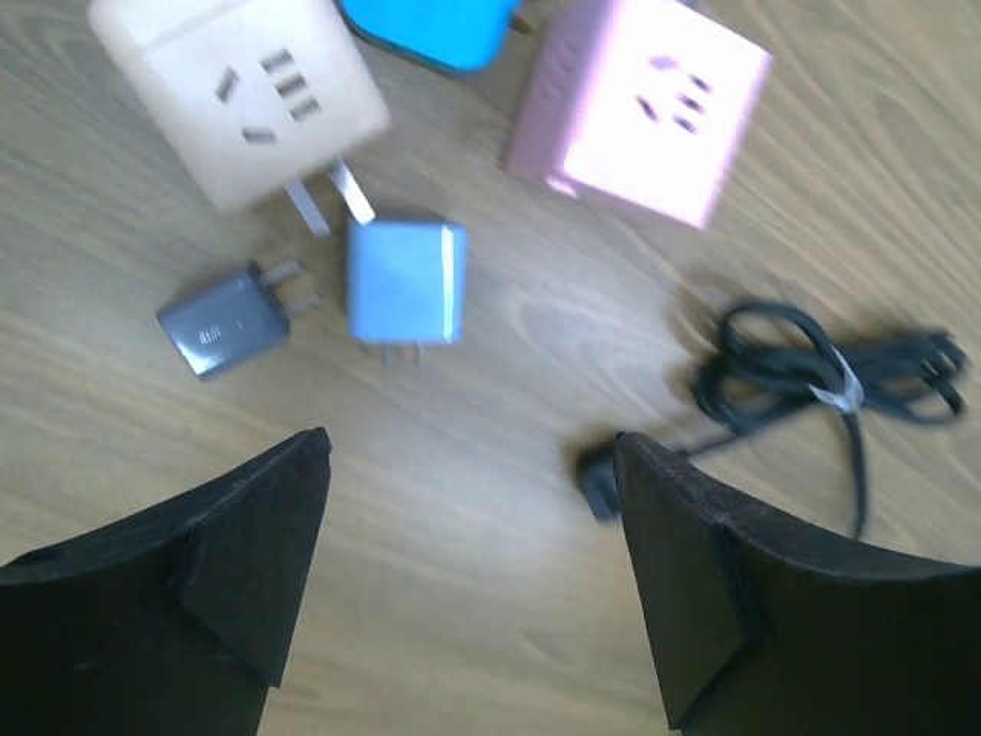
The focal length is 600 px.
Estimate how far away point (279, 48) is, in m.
0.155
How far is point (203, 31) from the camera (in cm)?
14.8
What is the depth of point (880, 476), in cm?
36.3
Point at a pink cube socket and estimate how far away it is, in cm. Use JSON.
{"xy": [641, 95], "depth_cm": 18.2}
